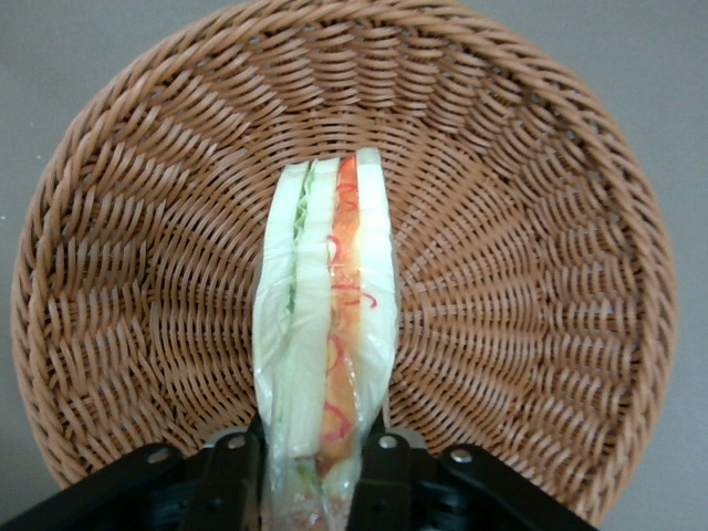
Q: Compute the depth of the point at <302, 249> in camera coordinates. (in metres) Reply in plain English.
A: Roughly 0.152 metres from the viewpoint.
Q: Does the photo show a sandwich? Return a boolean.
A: true
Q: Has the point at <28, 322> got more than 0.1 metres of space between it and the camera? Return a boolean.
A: true
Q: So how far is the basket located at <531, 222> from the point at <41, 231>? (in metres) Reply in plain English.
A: Best guess: 0.235 metres.
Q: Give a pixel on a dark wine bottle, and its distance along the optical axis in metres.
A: This image doesn't seem to have a dark wine bottle in it.
